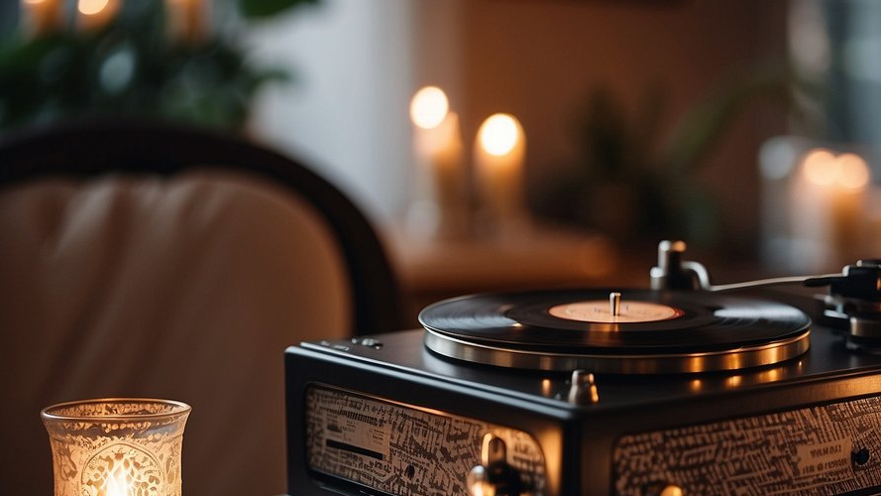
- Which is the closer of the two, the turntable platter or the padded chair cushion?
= turntable platter
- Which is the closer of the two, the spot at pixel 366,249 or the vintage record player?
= vintage record player
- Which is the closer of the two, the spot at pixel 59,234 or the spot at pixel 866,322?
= spot at pixel 866,322
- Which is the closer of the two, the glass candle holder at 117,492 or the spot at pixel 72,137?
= glass candle holder at 117,492
